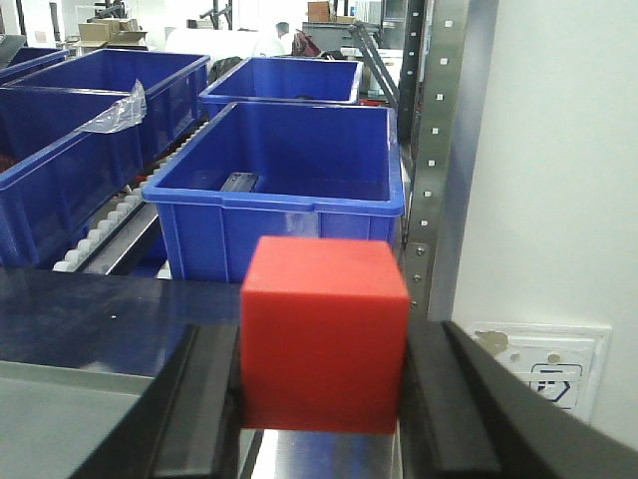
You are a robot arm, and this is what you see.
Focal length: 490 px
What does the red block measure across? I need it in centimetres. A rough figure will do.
3
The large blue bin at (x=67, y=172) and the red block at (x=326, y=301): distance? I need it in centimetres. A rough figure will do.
84
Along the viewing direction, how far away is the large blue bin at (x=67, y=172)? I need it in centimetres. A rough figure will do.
82
